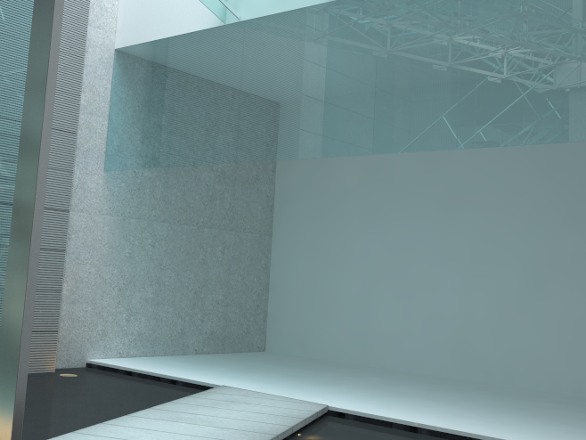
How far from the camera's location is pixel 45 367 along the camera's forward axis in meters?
5.98

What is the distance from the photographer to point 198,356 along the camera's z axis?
7.36m

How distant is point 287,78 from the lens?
548cm

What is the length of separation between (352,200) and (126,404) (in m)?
3.62

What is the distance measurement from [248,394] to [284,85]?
210cm

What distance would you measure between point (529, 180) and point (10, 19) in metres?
5.43

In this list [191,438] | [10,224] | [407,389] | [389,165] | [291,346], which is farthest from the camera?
[291,346]

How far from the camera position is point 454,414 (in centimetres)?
503

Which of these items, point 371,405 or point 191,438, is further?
point 371,405

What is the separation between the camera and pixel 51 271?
6.01 m

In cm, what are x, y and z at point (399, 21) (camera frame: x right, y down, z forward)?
(67, -125, 495)

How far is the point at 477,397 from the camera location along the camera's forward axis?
589cm

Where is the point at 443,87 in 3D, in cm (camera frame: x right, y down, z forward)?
(90, -79, 472)

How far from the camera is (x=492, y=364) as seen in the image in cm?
681

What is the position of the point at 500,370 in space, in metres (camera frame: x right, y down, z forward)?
(1.72, 1.25, 6.75)

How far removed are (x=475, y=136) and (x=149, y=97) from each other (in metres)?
2.91

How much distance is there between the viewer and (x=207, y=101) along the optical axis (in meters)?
5.95

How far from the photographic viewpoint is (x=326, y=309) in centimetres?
789

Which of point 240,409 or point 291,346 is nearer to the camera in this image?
point 240,409

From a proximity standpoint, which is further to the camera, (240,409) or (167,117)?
(167,117)

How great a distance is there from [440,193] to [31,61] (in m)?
5.64

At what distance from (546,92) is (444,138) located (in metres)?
0.63

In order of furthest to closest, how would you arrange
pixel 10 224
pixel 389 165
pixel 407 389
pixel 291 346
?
pixel 291 346, pixel 389 165, pixel 407 389, pixel 10 224
